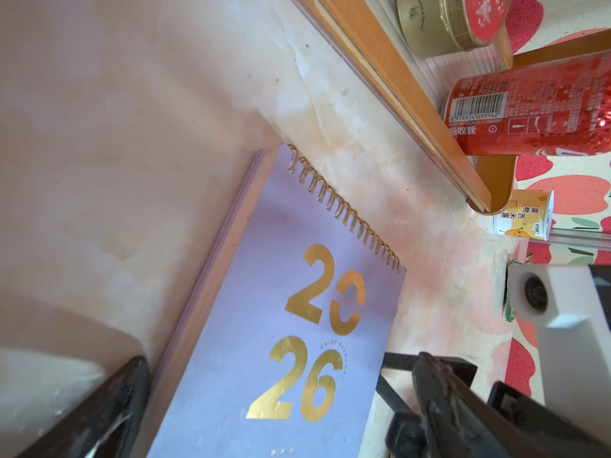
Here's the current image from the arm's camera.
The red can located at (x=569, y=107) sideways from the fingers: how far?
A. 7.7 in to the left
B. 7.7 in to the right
B
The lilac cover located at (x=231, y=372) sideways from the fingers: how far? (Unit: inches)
0.7 in to the left
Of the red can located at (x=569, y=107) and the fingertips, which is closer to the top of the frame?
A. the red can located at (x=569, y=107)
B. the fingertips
A
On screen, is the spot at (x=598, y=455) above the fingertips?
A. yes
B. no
B
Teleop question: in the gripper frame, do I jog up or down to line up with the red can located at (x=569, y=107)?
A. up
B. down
A
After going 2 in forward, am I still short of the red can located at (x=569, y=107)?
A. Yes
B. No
A
